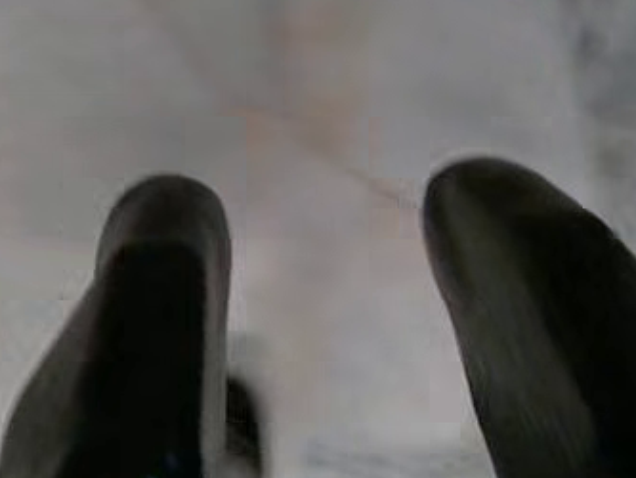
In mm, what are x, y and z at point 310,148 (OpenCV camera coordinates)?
(-7, -76, 639)

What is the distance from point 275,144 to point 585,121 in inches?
10.30

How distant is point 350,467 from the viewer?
629 millimetres

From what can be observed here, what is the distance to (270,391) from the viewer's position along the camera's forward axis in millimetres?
630

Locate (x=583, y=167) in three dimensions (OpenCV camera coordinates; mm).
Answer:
(219, -60, 653)

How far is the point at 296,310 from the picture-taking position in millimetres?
633

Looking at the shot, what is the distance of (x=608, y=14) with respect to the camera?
70.6 centimetres

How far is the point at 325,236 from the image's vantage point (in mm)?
635

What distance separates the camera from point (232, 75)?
0.644 metres

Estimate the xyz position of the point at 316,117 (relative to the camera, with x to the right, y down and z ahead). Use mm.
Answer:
(-2, -102, 641)

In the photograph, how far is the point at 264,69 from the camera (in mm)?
646

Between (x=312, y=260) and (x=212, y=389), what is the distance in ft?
1.837

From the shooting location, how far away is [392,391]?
0.634 meters

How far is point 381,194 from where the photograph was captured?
2.094ft
